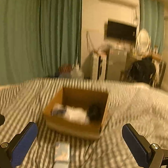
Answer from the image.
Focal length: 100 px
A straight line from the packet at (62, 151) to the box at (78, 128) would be 3.9 inches long.
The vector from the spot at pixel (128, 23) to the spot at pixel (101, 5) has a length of 30.0 inches.
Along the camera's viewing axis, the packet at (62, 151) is 11.7 inches out.
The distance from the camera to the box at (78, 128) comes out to 12.8 inches.
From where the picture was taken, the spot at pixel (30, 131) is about 3.5 inches away.
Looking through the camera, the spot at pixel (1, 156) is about 1.7 inches away.
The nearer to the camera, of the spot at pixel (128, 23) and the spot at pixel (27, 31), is the spot at pixel (27, 31).
